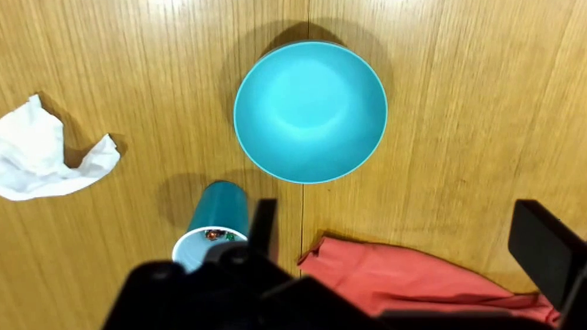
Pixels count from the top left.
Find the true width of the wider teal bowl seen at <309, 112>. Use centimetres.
About 18.1 centimetres, judging by the image.
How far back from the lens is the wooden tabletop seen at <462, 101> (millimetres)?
Roughly 580 millimetres from the viewpoint.
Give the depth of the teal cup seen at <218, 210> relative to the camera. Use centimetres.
Roughly 54.9 centimetres from the viewpoint.
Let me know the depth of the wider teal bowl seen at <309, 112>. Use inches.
21.9 inches.
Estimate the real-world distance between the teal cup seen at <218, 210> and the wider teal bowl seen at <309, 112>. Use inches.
6.7 inches or so.
